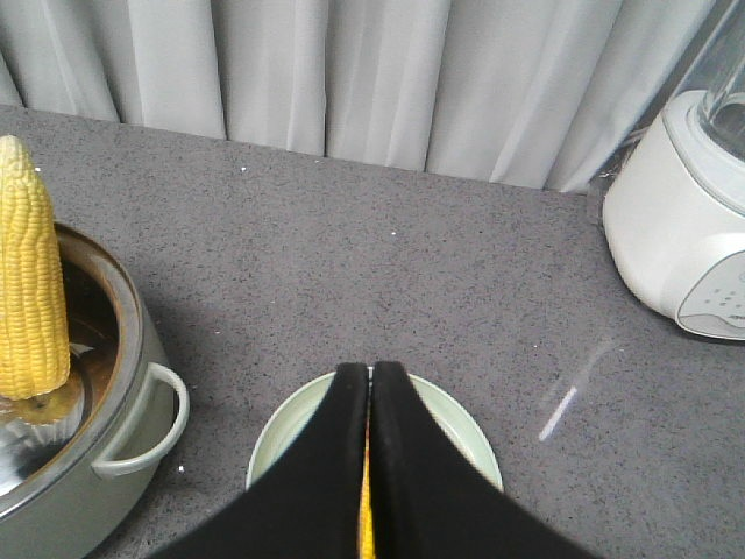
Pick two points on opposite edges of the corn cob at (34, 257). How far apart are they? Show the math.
Physical size ≈ 15.6 cm
Edge pixels: (34, 168), (34, 395)
Size in the image = 395 - 168 = 227 px
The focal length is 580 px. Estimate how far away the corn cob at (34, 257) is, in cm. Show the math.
Depth = focal length × physical size / size in the image = 580 × 15.6 / 227 = 39.9 cm
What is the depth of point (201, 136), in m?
0.729
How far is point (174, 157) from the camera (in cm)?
69.8
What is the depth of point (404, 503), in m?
0.069
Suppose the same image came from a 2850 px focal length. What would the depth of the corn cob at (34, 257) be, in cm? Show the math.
Depth = focal length × physical size / size in the image = 2850 × 15.6 / 227 = 195.9 cm
